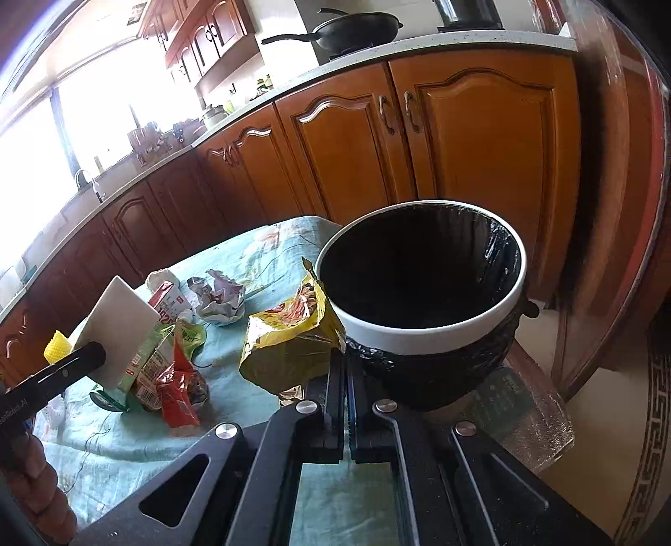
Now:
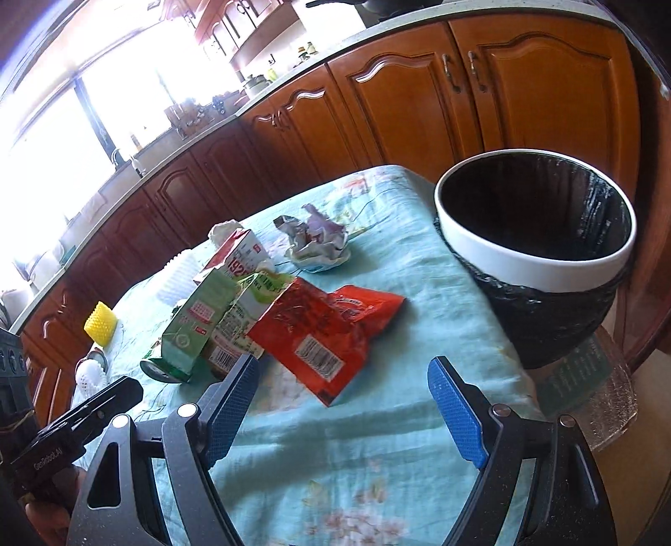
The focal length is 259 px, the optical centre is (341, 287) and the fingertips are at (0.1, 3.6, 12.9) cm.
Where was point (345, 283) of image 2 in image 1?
[238, 338]
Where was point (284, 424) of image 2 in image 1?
[181, 447]
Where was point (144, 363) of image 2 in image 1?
[93, 394]
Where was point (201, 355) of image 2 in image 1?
[130, 392]
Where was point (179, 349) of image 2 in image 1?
[115, 385]
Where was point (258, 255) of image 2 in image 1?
[181, 306]
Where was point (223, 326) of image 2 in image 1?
[146, 370]
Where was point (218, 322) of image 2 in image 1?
[143, 366]
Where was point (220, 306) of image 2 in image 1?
[145, 353]
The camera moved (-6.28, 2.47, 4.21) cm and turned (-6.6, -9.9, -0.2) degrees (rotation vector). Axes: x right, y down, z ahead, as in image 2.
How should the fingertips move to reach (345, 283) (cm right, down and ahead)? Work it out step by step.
Same point in image 1: (238, 338)
Lens distortion: too large to triangulate
Depth ≈ 21.1 cm
Right of the camera = (x - centre x) · depth / focal length = (345 - 341) · 21.1 / 259 = 0.3 cm
Down from the camera = (y - centre y) · depth / focal length = (283 - 287) · 21.1 / 259 = -0.3 cm
From the fingertips = (right, down, depth) - fingertips = (0.3, -0.3, 21.1) - (0.1, 3.6, 12.9) = (0.2, -3.9, 8.2) cm
Between the fingers? no
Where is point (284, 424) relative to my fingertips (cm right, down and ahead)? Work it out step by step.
Same point in image 1: (181, 447)
Lens distortion: too large to triangulate
Depth ≈ 13.7 cm
Right of the camera ≈ -3.4 cm
Down from the camera ≈ 8.2 cm
From the fingertips = (right, down, depth) - fingertips = (-3.4, 8.2, 13.7) - (0.1, 3.6, 12.9) = (-3.5, 4.6, 0.8) cm
Between the fingers? no
